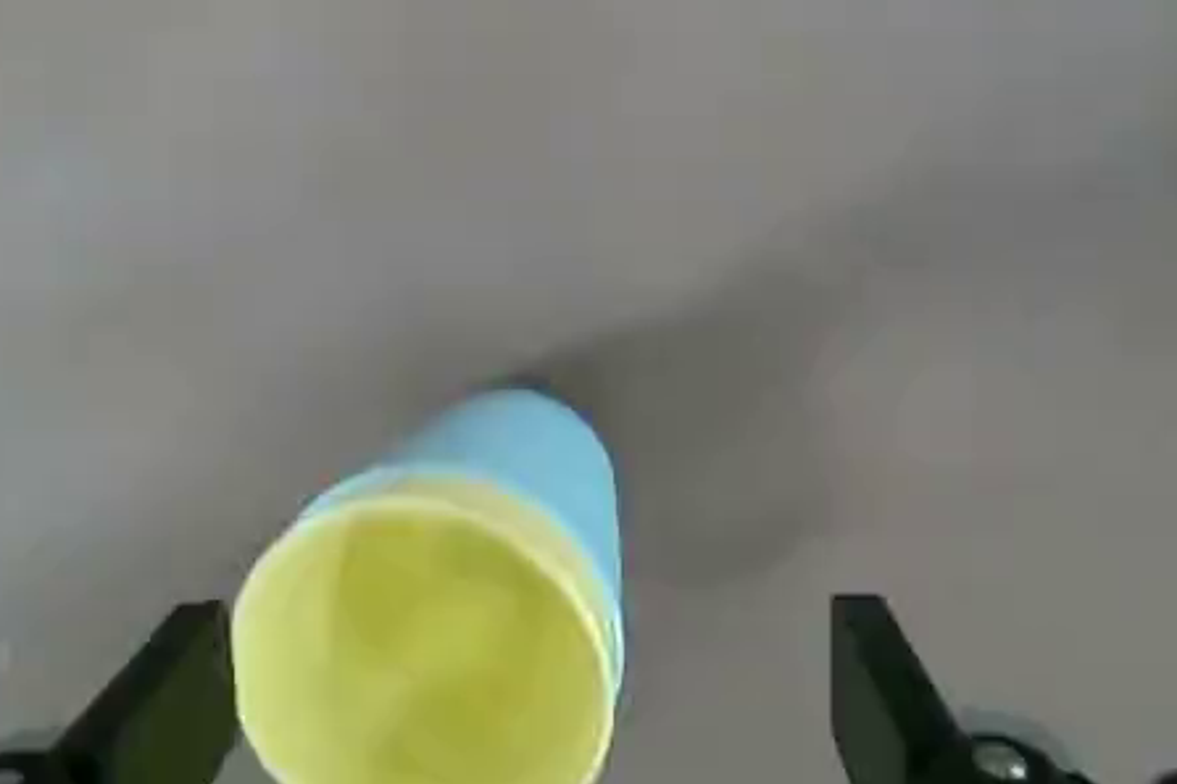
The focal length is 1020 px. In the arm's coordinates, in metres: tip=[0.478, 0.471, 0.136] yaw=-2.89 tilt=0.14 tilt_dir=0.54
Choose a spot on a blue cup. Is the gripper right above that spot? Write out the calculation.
Blue cup: at (543, 448)
Where the gripper would land: (632, 368)
Offset right in the picture ≈ -0.016 m
Offset up in the picture ≈ -0.005 m
Picture right, in the arm's axes = (cos(yaw), sin(yaw)) = (cos(-2.89), sin(-2.89)) = (-0.969, -0.249)
Picture up, in the arm's axes = (-sin(yaw), cos(yaw)) = (0.249, -0.969)
Move = offset right × picture right + offset up × picture up = -0.016 × (-0.969, -0.249) + (-0.005) × (0.249, -0.969) = (0.014, 0.009) m
Target = tip + move = (0.478, 0.471) + (0.014, 0.009) = (0.492, 0.480) m
Distance to move = √(0.014² + 0.009²) = 0.017 m
Lined up (within 0.02 m)? 0.017 < 0.02, so yes
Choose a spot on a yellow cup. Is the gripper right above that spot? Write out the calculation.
Yellow cup: at (430, 674)
Where the gripper would land: (632, 368)
Offset right in the picture ≈ -0.033 m
Offset up in the picture ≈ -0.043 m
Picture right, in the arm's axes = (cos(yaw), sin(yaw)) = (cos(-2.89), sin(-2.89)) = (-0.969, -0.249)
Picture up, in the arm's axes = (-sin(yaw), cos(yaw)) = (0.249, -0.969)
Move = offset right × picture right + offset up × picture up = -0.033 × (-0.969, -0.249) + (-0.043) × (0.249, -0.969) = (0.021, 0.050) m
Target = tip + move = (0.478, 0.471) + (0.021, 0.050) = (0.499, 0.521) m
Distance to move = √(0.021² + 0.050²) = 0.054 m
Lined up (within 0.02 m)? 0.054 ≥ 0.02, so no
